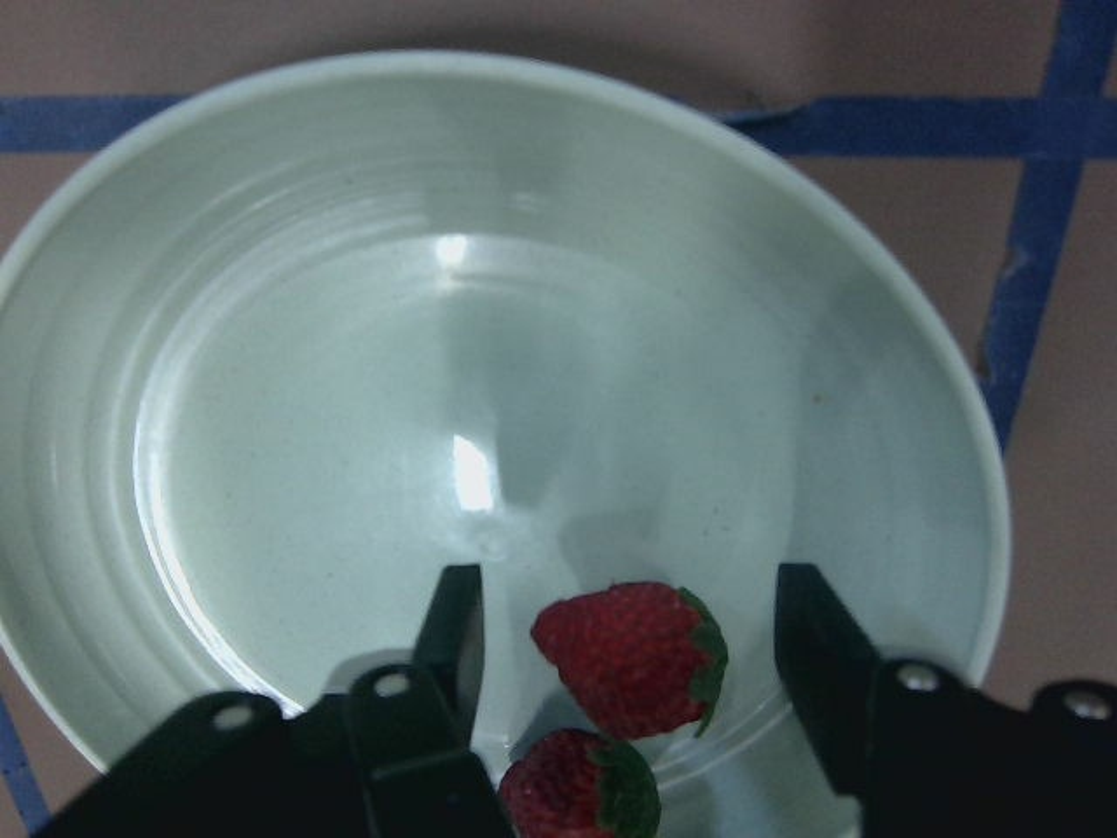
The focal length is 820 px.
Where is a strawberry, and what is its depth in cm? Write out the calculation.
Pixel: (637, 653)
Opposite edges: (556, 666), (727, 654)
Size in pixels = √((727 - 556)² + (666 - 654)²) = 171 px
Real size ≈ 3.6 cm
Depth = focal length · real size / size in pixels = 820 · 3.6 / 171 = 17.3 cm
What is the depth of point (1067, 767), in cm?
9.6
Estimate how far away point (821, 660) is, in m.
0.127
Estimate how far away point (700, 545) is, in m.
0.172
